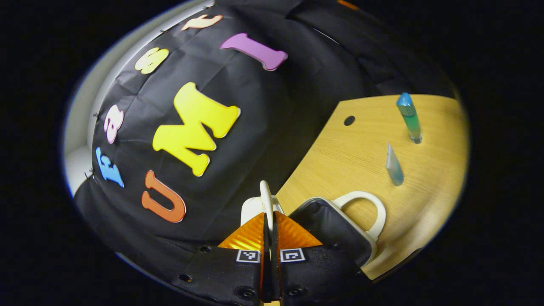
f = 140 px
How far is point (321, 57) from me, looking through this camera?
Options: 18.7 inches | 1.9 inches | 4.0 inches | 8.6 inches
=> 18.7 inches
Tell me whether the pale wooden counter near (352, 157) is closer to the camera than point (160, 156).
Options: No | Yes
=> Yes
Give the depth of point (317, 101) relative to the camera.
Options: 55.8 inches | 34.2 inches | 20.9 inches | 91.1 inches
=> 20.9 inches
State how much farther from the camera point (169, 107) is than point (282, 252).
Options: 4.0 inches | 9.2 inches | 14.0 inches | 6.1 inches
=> 14.0 inches
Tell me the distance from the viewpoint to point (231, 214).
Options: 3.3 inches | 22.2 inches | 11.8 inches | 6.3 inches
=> 22.2 inches
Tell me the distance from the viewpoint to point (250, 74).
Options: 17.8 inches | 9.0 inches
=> 17.8 inches
